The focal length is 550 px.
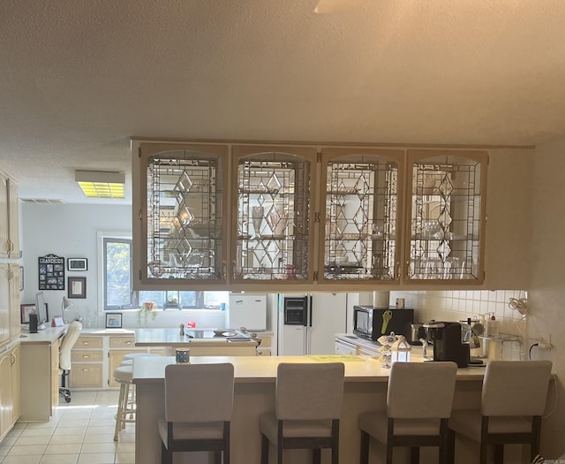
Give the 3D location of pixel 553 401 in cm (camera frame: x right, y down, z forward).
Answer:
(169, 106, 340)

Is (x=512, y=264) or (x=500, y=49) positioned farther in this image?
(x=512, y=264)

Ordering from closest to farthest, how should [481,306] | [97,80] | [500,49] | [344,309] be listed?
[500,49]
[97,80]
[481,306]
[344,309]

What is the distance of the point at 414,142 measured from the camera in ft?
11.2

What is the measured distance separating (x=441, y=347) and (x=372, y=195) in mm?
1163

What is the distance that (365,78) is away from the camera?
207cm

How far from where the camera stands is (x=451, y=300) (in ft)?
15.0

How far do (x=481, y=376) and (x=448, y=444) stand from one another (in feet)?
1.59

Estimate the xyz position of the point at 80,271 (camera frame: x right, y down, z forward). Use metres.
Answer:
(-2.82, 0.55, 7.61)

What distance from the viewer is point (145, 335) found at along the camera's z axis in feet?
17.3

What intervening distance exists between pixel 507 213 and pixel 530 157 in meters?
0.39

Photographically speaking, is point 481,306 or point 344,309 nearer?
point 481,306

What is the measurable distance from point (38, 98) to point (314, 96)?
1191mm

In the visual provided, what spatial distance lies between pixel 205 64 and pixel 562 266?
2.55 m

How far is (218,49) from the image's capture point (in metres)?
1.76

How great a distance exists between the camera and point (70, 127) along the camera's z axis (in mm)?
2912

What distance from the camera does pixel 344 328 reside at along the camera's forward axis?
7.04m

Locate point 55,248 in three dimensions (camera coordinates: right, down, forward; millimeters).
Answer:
(-3156, 233, 7574)

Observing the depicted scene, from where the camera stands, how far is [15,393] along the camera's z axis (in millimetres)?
5422

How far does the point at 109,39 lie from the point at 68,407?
5.77 meters

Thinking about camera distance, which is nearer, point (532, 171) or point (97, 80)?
point (97, 80)

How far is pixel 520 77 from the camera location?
81.5 inches

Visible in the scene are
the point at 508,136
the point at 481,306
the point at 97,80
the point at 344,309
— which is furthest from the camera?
the point at 344,309
